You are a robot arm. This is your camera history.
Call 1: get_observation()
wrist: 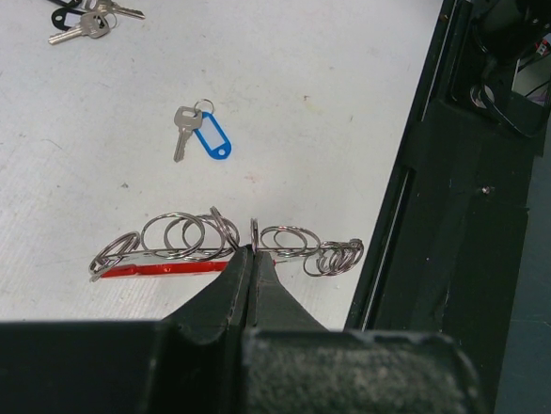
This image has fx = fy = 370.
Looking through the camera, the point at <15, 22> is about 323mm away.
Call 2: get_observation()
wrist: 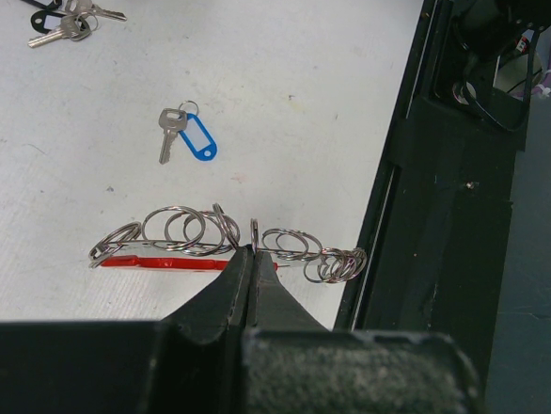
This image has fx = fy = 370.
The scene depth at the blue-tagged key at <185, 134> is 332mm.
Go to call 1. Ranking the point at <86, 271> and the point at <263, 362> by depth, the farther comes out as the point at <86, 271>.
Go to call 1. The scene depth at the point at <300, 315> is 82mm.
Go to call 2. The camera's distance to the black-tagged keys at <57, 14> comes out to 330mm.
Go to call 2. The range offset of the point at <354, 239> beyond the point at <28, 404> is 318mm.
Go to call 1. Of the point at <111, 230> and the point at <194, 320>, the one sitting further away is the point at <111, 230>.
